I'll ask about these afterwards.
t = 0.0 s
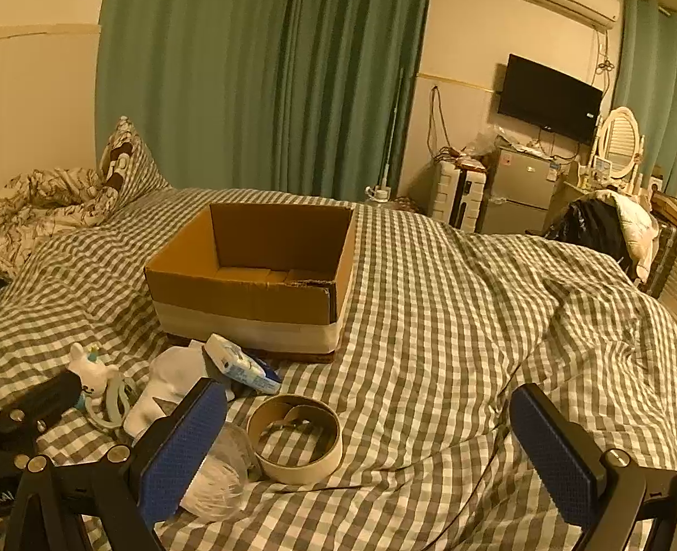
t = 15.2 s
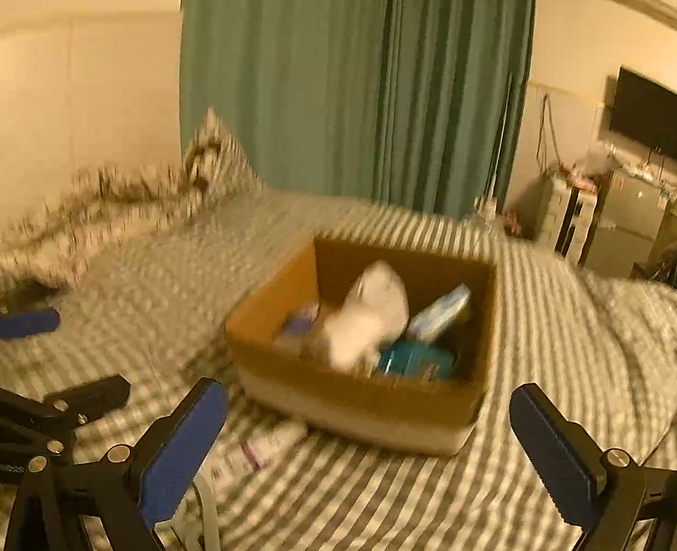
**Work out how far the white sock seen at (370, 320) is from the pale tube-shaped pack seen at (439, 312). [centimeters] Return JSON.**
{"answer_cm": 7.6}

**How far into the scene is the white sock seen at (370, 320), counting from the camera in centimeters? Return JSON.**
{"answer_cm": 29.3}

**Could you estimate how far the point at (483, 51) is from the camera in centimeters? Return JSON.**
{"answer_cm": 168.7}

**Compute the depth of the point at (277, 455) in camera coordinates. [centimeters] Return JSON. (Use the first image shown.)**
{"answer_cm": 27.1}

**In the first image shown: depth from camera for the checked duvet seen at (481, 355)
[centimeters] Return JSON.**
{"answer_cm": 39.2}

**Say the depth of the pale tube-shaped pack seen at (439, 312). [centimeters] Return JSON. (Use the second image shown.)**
{"answer_cm": 32.1}

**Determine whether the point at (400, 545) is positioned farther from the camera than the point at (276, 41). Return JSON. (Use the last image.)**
{"answer": false}

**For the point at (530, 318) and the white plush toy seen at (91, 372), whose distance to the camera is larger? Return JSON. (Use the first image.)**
{"answer": "point at (530, 318)"}

